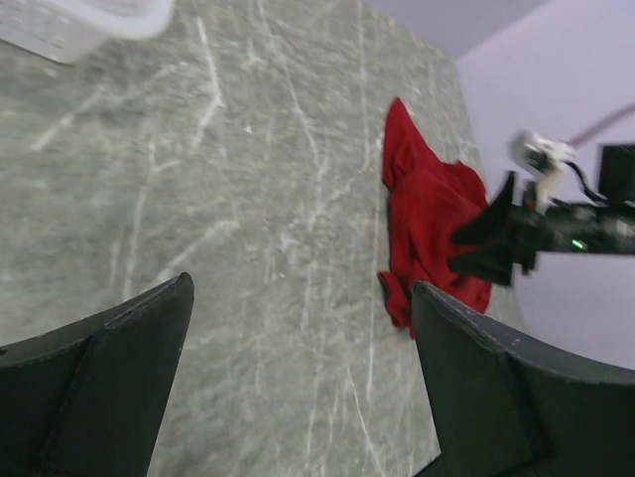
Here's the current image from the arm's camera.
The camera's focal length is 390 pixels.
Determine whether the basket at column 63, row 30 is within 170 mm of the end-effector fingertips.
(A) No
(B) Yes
(A)

